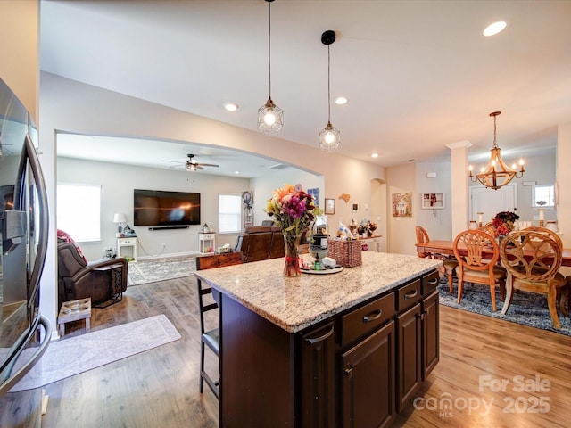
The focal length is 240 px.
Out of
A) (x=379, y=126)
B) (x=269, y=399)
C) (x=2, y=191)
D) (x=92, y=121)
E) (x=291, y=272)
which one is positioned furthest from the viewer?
(x=379, y=126)

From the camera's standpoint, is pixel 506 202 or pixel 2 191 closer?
pixel 2 191

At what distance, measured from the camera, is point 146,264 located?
6.30 meters

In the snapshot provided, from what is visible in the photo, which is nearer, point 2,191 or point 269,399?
point 2,191

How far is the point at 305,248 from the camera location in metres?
2.42

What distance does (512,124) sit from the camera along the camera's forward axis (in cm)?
370

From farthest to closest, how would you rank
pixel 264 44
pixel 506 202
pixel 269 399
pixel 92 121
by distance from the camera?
1. pixel 506 202
2. pixel 92 121
3. pixel 264 44
4. pixel 269 399

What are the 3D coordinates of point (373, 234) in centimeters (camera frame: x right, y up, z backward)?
(236, -54, -639)

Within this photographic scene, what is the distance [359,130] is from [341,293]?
11.3 feet

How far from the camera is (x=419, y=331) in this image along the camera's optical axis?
165cm

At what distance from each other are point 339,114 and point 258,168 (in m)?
4.11

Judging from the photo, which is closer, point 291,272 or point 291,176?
point 291,272

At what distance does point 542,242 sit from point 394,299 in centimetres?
258

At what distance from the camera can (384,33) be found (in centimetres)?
184

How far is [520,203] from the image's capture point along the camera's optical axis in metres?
5.92

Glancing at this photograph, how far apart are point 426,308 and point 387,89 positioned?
2.31m

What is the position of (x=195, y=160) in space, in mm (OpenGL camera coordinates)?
(-2282, 1351, -6051)

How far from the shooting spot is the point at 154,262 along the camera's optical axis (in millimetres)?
6520

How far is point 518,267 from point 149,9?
15.7 ft

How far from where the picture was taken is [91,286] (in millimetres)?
3443

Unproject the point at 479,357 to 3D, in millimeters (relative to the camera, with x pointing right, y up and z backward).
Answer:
(1780, -1314, -2182)

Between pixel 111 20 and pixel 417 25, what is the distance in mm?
2261

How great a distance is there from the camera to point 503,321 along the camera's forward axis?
2842 mm
